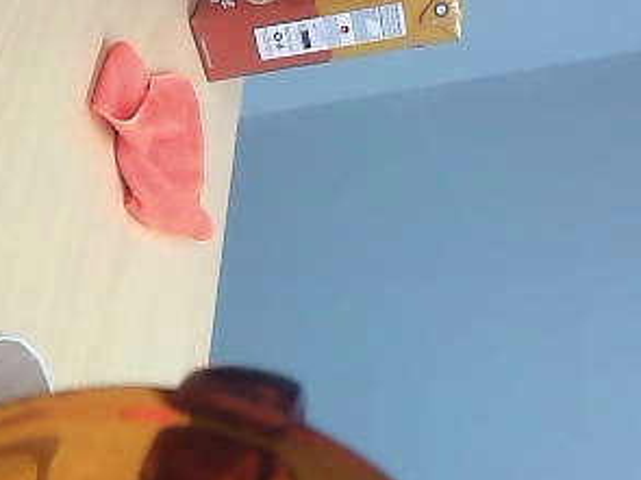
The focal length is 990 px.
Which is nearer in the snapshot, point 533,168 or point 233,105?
point 233,105

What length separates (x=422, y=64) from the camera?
2524mm

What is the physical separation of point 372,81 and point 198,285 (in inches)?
71.05

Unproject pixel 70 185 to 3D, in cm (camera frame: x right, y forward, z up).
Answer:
(-15.9, 62.2, 3.5)

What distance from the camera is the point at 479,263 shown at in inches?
83.79

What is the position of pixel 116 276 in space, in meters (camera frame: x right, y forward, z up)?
(-0.141, 0.672, -0.025)

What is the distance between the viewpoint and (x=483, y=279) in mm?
2098

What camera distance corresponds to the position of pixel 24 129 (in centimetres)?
57.4

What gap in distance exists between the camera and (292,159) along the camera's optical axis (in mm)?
2490

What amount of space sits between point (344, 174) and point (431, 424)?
737mm

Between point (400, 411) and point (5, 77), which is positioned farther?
point (400, 411)

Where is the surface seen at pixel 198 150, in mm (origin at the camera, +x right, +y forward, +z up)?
(-99, 801, 72)

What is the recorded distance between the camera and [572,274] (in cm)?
205.2

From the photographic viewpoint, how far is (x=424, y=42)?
882 mm

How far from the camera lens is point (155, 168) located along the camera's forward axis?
72.2 centimetres

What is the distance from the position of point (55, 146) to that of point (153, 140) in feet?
0.39

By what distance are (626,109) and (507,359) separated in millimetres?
730

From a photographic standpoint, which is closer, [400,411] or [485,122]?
[400,411]

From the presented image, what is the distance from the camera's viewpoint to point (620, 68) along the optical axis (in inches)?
95.86

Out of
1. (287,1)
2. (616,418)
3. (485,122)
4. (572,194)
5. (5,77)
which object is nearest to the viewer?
(5,77)

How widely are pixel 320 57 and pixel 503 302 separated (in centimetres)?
124.1

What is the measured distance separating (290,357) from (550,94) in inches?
36.00

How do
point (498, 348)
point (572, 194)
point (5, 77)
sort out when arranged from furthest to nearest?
point (572, 194) → point (498, 348) → point (5, 77)
